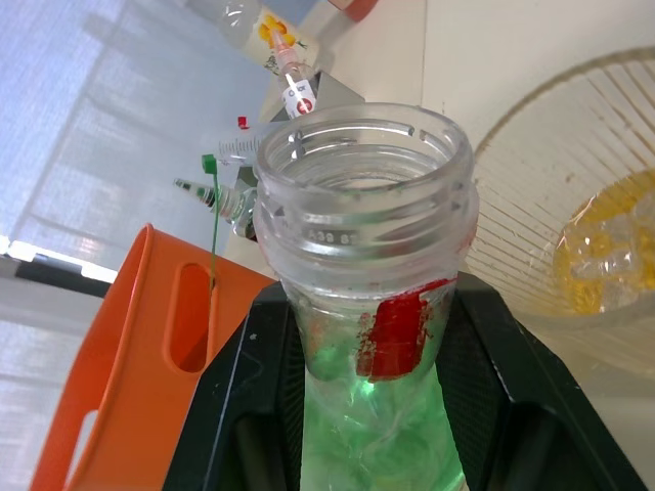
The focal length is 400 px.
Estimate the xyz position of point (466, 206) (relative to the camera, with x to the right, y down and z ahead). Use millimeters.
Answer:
(21, -6, 63)

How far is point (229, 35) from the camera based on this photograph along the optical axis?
0.463 meters

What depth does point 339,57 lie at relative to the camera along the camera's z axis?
1.622 feet

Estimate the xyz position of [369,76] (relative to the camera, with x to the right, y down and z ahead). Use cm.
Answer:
(4.3, -17.3, 41.5)

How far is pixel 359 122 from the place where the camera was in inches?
3.00

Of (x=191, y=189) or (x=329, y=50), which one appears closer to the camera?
(x=191, y=189)

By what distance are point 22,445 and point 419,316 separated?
65.5 centimetres

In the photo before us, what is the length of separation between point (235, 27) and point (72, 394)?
1.375 ft

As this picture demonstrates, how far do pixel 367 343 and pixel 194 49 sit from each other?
3.006 ft

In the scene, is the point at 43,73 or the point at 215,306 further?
the point at 43,73

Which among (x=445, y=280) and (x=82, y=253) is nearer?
(x=445, y=280)

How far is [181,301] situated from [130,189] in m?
0.522

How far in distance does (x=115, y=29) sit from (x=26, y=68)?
0.181m

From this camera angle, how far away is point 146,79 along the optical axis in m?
0.755

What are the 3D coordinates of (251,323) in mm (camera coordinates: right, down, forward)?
(-13, 14, 71)

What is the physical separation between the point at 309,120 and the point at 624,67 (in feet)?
0.278

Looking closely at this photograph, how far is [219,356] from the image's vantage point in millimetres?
65

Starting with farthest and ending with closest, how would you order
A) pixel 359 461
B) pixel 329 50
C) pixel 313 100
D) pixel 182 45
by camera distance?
pixel 182 45 → pixel 329 50 → pixel 313 100 → pixel 359 461

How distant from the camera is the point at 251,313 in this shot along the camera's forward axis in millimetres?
73

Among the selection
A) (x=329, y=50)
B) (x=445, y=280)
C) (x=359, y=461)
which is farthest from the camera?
(x=329, y=50)

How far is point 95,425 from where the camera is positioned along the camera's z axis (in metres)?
0.182

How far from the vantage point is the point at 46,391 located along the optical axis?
0.543 meters

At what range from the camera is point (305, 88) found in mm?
366
